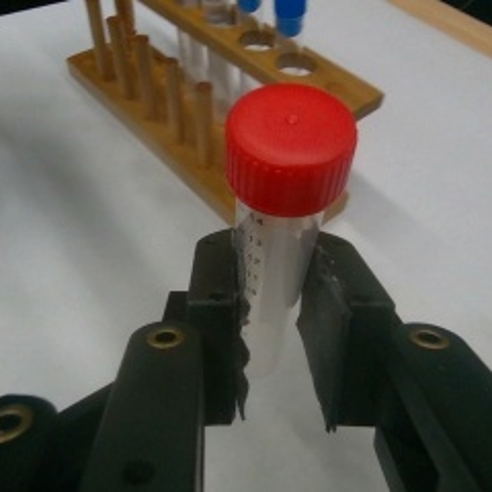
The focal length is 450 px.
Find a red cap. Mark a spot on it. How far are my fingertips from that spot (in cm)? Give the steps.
Where the fingertips would meet: at (262, 271), depth ≈ 11.2 cm
Red cap: at (290, 128), depth ≈ 5.7 cm
Forward = object depth − fingertip depth = 5.7 − 11.2 = -5.5 cm
Right of the fingertips ≈ -0.1 cm
Down from the fingertips ≈ -2.2 cm
Distance = √(forward² + right² + down²) = √((-5.5)² + (-0.1)² + (-2.2)²) = 5.9 cm
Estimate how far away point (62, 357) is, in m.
0.220
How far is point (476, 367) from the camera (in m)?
0.064
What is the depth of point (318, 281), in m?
0.086
